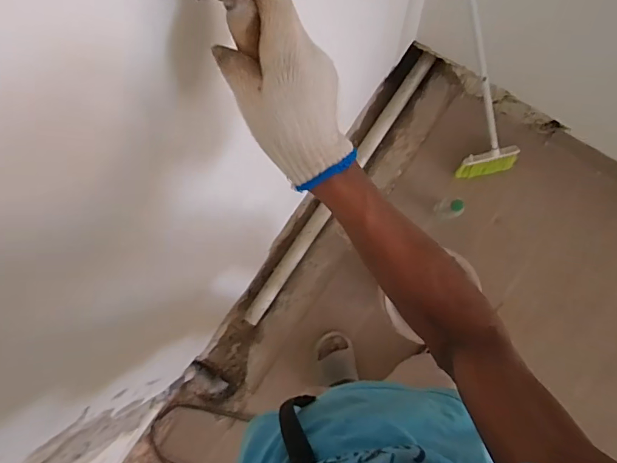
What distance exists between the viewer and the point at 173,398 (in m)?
1.325

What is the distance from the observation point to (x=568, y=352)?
1343mm

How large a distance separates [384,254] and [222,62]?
21.3cm

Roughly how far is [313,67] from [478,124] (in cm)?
102.1

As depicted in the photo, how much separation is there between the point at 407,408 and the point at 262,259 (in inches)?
26.82

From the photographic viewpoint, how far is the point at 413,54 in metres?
1.364

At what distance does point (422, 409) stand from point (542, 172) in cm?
95.0

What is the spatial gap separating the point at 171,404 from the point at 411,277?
1169 millimetres

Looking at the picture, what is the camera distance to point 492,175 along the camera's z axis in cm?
127.2

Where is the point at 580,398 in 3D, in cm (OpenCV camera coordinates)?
(79.3, 48.8, 128.4)

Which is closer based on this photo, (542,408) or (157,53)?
(542,408)

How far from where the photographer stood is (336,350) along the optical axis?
1.232 metres

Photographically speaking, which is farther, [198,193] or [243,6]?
[198,193]

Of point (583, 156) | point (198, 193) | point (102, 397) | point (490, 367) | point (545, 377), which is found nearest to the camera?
point (490, 367)

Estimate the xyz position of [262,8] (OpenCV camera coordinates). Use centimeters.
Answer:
(-3.4, -16.2, 31.6)

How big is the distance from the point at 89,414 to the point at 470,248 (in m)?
1.046

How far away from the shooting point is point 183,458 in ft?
4.274

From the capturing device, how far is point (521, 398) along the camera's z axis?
33.3 cm

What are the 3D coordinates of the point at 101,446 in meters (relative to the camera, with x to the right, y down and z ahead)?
(-0.427, 0.443, 0.890)

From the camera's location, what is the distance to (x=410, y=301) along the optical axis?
15.91 inches

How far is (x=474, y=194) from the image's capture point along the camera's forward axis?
128.7 cm

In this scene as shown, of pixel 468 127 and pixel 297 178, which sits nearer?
pixel 297 178

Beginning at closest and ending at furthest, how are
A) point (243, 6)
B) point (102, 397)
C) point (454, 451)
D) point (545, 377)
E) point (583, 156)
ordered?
1. point (243, 6)
2. point (454, 451)
3. point (102, 397)
4. point (583, 156)
5. point (545, 377)
